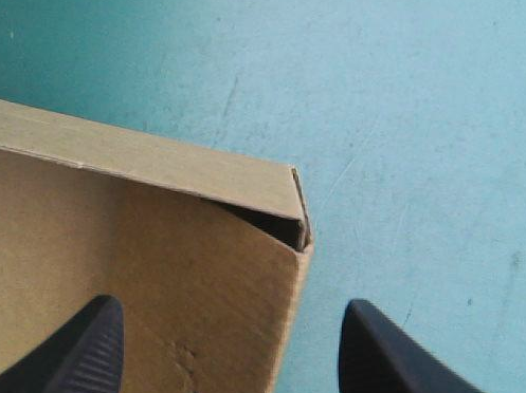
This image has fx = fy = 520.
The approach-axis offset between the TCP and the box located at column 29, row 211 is 0.157 metres.
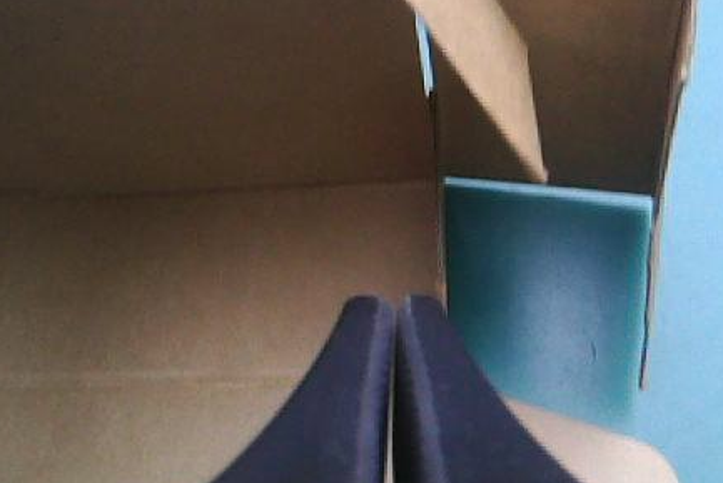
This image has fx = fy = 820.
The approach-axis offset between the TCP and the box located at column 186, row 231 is 0.265 metres.
